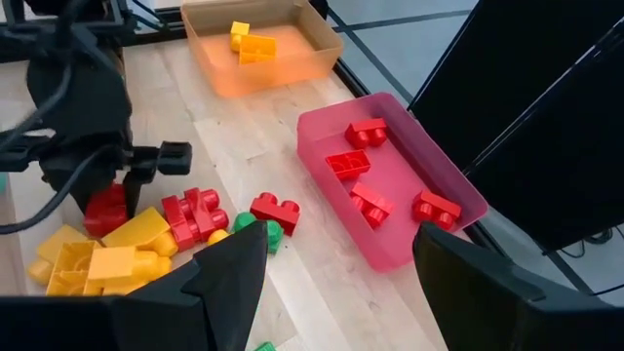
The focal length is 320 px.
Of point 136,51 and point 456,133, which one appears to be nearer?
point 136,51

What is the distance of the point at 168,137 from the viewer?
0.474m

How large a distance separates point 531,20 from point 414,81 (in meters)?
0.925

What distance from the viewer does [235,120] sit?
0.521 metres

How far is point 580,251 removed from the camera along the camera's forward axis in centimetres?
156.9

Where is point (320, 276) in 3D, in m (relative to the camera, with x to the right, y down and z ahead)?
(0.009, 0.127, 0.404)

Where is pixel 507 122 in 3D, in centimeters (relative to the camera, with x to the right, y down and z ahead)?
(84.8, -24.2, 136.9)

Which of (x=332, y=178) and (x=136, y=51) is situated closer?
(x=332, y=178)

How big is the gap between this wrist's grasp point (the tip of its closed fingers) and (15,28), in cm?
29.1

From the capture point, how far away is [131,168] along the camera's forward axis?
34.6cm

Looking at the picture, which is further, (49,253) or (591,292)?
(591,292)

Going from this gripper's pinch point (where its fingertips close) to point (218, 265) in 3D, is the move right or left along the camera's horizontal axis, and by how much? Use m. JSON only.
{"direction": "left", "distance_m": 0.031}

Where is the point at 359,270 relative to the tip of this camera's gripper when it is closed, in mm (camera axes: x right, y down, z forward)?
(50, 105, 311)

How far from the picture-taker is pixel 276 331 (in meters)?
0.358

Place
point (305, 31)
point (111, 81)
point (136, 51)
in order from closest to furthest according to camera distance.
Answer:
point (111, 81), point (136, 51), point (305, 31)

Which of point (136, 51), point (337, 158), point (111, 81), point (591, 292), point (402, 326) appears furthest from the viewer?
point (591, 292)

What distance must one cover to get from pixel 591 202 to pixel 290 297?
1.476 m

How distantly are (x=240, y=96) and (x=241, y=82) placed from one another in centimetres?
3.0

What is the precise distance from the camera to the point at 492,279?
66 millimetres

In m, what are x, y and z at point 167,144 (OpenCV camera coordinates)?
(-0.168, -0.038, 0.361)

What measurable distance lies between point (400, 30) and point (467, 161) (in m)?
1.357

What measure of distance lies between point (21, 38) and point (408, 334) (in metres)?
0.466

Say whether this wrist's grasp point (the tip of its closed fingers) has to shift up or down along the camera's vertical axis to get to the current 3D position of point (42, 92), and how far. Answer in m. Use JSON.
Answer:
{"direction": "up", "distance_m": 0.080}

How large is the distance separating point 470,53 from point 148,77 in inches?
55.70

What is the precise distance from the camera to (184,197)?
427 millimetres

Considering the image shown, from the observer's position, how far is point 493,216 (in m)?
1.586

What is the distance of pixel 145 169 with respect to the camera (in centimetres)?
34.8
